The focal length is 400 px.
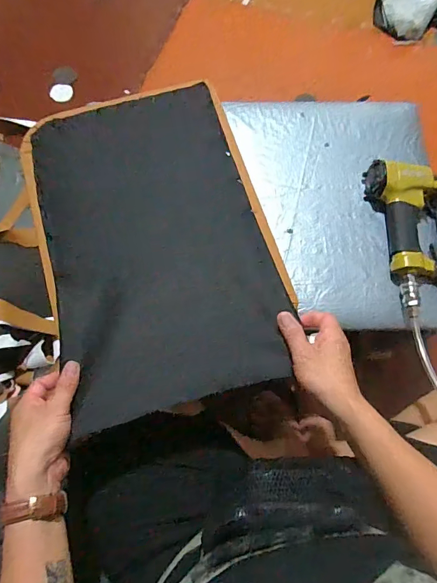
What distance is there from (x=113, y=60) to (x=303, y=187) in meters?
0.75

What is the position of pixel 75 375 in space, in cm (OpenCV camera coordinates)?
(-17.3, 10.2, 47.6)

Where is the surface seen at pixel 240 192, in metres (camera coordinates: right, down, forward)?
(0.033, -0.148, 0.600)

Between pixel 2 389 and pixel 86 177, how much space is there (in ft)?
1.36

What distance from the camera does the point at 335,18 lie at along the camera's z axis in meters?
1.11

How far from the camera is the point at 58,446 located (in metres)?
0.43

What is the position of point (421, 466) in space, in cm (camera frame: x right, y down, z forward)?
(19.9, 17.1, 38.2)

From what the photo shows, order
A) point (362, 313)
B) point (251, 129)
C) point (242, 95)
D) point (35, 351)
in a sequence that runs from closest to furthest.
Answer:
1. point (362, 313)
2. point (251, 129)
3. point (35, 351)
4. point (242, 95)

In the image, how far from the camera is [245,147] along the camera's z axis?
624mm

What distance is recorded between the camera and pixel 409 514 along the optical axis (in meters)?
0.36

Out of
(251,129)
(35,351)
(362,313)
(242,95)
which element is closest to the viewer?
(362,313)

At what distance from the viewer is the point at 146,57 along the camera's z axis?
1.07 meters

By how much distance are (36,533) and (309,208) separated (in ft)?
1.73

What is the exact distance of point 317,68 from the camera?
3.489ft

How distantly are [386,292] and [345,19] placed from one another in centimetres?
91.8

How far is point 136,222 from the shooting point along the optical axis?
23.10 inches

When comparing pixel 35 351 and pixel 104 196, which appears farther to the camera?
pixel 35 351

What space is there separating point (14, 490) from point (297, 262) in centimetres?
43.7

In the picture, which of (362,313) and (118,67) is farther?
(118,67)

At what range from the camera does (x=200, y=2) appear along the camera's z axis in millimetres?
1142

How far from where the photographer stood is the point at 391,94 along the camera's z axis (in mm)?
1049

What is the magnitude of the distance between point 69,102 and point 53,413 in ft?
2.76

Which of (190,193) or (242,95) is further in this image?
(242,95)
